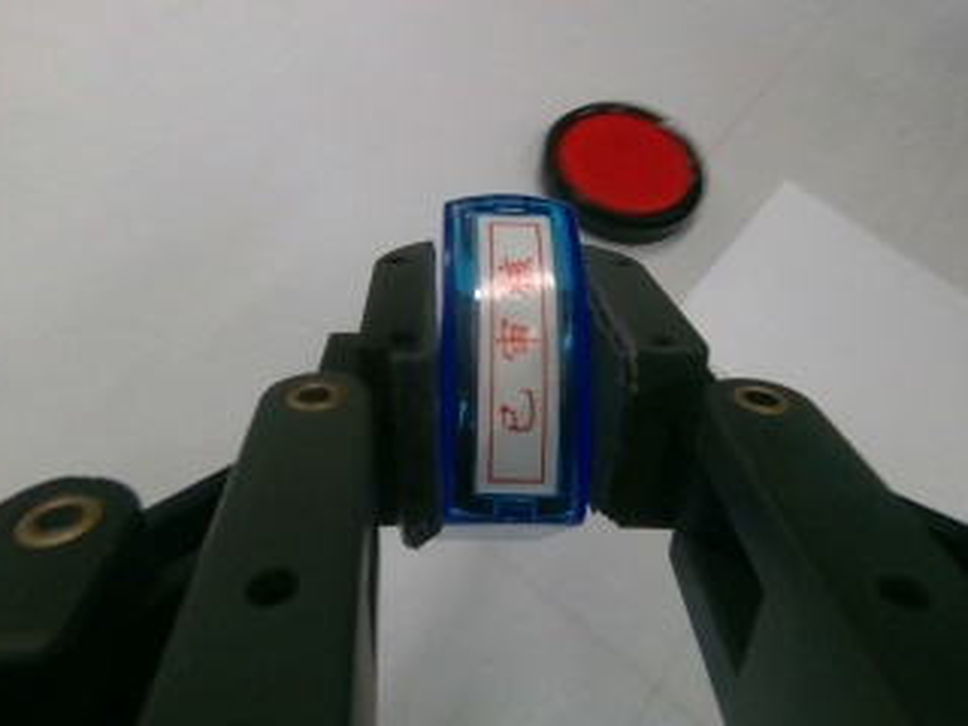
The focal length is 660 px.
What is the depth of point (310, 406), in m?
0.078
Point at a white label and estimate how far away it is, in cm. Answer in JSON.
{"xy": [515, 446], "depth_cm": 10.0}
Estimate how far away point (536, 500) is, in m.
0.101
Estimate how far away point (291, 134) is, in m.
0.276
